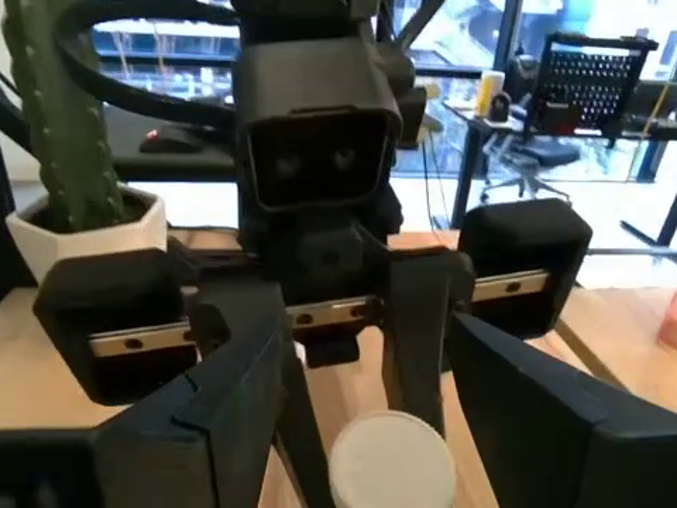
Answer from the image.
in this photo, which way does the white plant pot at <45, 246> have to slide to end up at the white cap at <391, 457>: right or left? -> Right
Would you say the white plant pot at <45, 246> is closer to the viewer than the white cap at <391, 457>, or farther from the viewer? -> Farther
Which direction in the image, down or up, should the white plant pot at <45, 246> be moved toward the white cap at <391, 457>? -> Down
